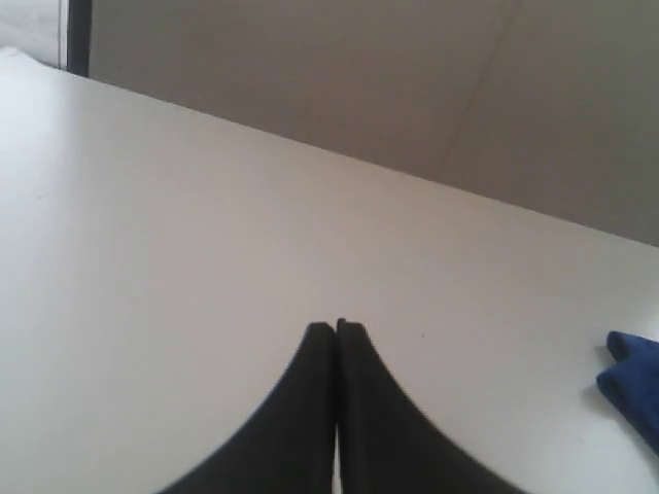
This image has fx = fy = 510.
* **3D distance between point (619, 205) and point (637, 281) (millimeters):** 224
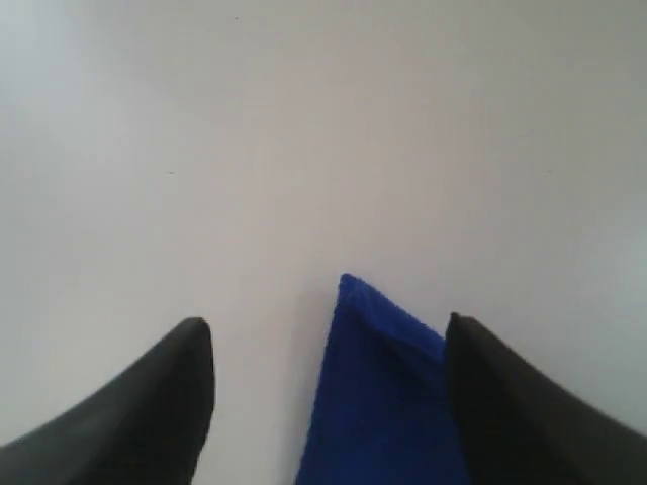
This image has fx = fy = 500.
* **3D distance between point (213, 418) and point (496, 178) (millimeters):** 169
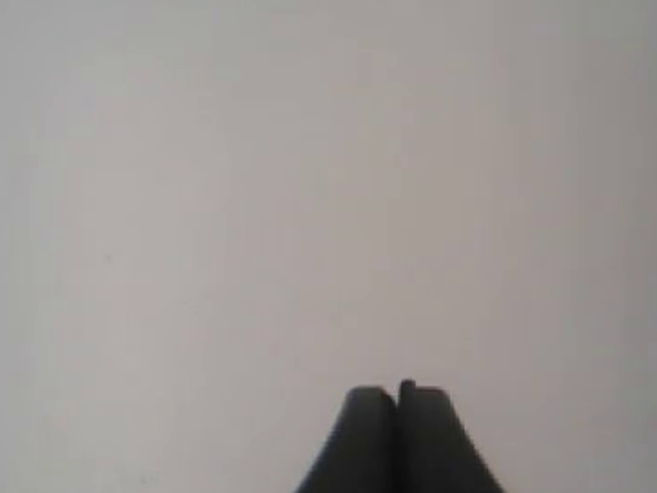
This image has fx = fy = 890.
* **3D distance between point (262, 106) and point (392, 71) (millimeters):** 51
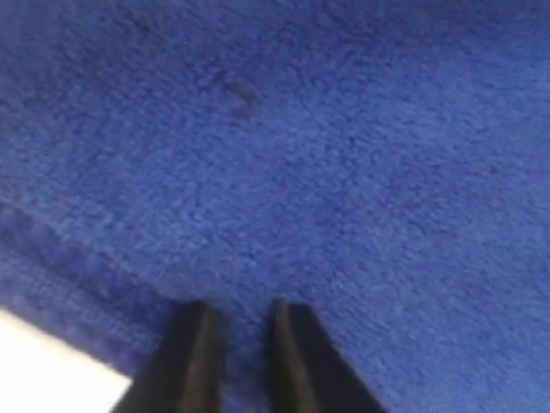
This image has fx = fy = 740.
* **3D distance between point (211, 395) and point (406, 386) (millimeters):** 48
